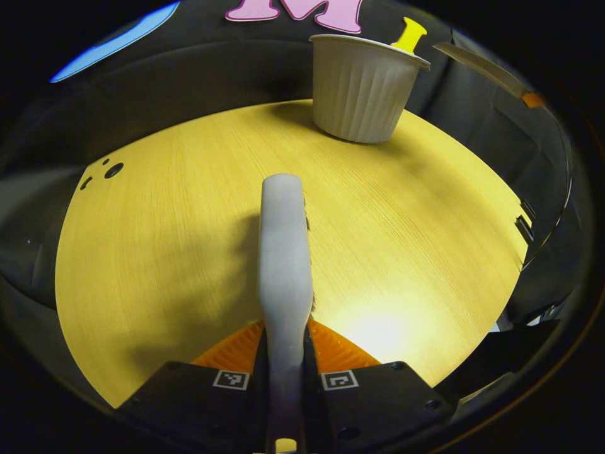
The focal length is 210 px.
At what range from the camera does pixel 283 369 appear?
0.283ft

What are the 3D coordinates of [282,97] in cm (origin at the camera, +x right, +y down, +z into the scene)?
(-4.3, -38.2, 42.1)

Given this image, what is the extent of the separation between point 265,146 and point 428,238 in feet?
0.943

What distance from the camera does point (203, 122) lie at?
353mm

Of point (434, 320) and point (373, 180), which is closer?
point (434, 320)

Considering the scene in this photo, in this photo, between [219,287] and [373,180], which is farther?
[373,180]

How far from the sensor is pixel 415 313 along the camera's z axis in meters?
0.169

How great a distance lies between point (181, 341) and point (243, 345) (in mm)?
93

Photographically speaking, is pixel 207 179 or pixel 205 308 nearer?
pixel 205 308

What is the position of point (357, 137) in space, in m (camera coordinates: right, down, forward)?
(0.101, -0.180, 0.320)

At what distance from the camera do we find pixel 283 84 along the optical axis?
15.05 inches

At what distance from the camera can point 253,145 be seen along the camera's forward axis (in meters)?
0.300

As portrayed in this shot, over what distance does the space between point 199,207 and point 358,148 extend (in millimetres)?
277

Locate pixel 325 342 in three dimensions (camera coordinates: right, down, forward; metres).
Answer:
(0.016, 0.080, 0.104)

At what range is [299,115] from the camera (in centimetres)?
38.3

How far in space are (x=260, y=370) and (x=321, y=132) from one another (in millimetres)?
397

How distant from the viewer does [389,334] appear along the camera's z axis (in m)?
0.155

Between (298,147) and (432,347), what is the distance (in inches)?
14.26

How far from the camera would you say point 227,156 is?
28.0 centimetres

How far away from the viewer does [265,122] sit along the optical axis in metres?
0.354

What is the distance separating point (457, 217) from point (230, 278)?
0.334 meters
